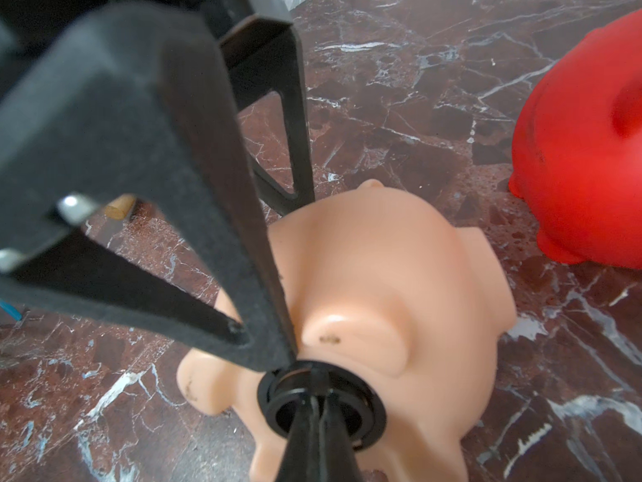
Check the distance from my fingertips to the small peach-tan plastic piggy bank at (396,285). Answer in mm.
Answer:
45 mm.
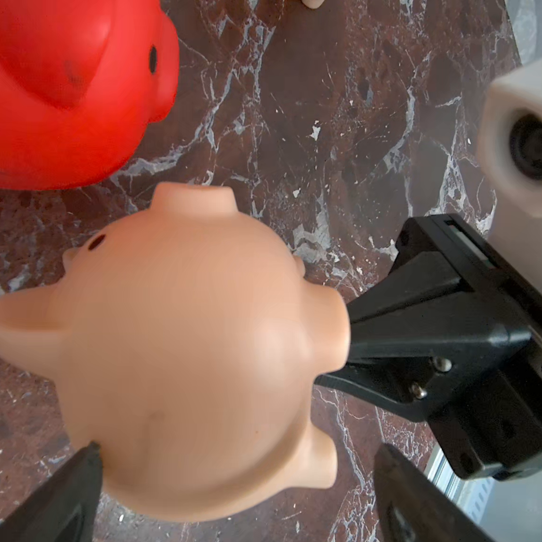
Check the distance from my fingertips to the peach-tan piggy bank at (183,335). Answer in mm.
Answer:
41 mm.
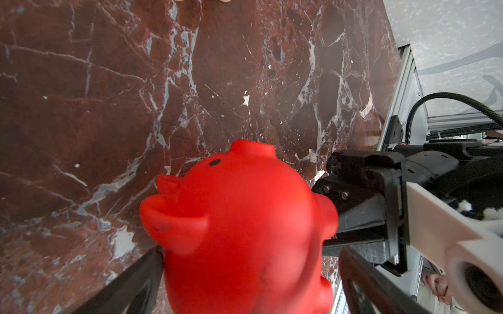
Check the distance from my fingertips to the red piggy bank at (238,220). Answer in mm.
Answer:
27 mm.
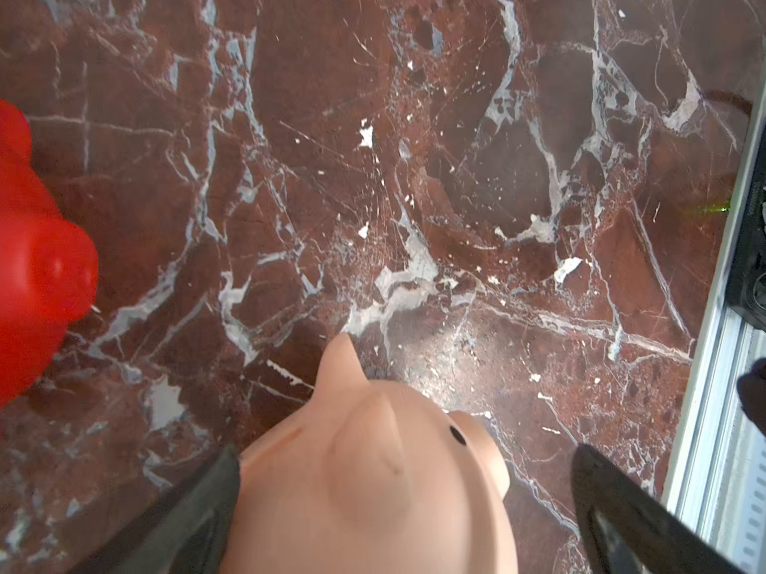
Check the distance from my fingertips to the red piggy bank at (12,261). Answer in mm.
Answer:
111 mm.
